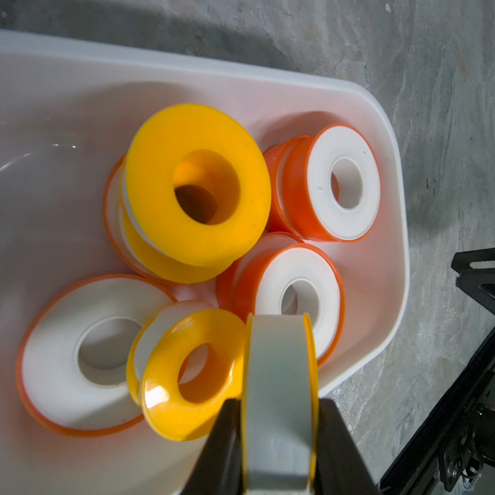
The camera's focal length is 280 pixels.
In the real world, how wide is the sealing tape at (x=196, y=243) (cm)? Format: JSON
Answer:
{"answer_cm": 5.9}
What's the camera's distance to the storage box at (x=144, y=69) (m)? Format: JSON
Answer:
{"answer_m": 0.108}
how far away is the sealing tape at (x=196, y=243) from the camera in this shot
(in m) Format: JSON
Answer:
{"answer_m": 0.110}
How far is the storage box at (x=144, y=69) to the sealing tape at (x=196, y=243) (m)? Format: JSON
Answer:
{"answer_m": 0.067}
